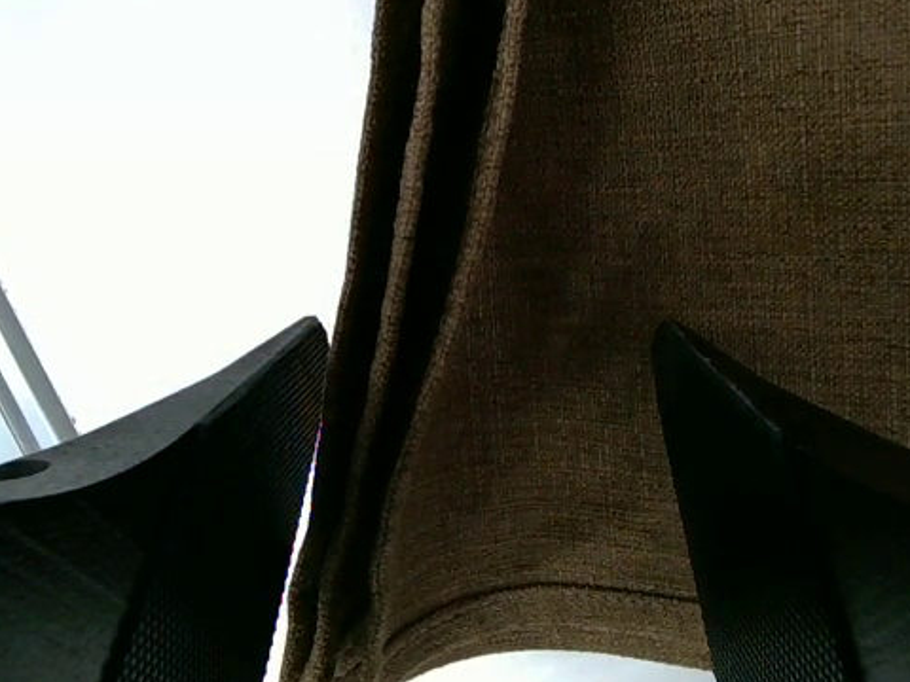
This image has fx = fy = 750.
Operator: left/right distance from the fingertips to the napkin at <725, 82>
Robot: Approximately 44 mm right.
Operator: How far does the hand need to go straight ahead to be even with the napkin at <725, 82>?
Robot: It's 30 mm.
